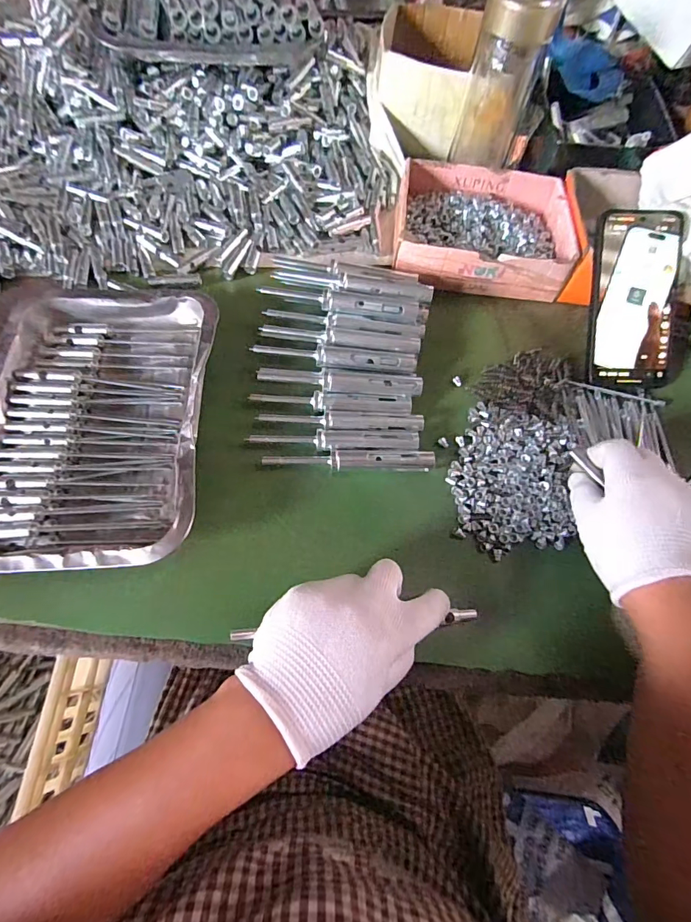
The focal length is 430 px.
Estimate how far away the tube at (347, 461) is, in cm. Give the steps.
Edges: (261, 460), (435, 460)
Real span parallel to the image plane ≈ 14.7 cm
Span in pixels = 435 − 261 = 174 px
Depth = focal length × real span / span in pixels = 430 × 14.7 / 174 = 36.3 cm
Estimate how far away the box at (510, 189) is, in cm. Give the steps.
Edges: (394, 220), (578, 244)
Real span parallel to the image plane ≈ 19.2 cm
Span in pixels = √((578 − 394)² + (244 − 220)²) = 186 px
Depth = focal length × real span / span in pixels = 430 × 19.2 / 186 = 44.4 cm
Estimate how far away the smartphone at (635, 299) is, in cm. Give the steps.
Edges: (640, 211), (633, 389)
Real span parallel to the image plane ≈ 16.5 cm
Span in pixels = √((640 − 633)² + (389 − 211)²) = 178 px
Depth = focal length × real span / span in pixels = 430 × 16.5 / 178 = 39.9 cm
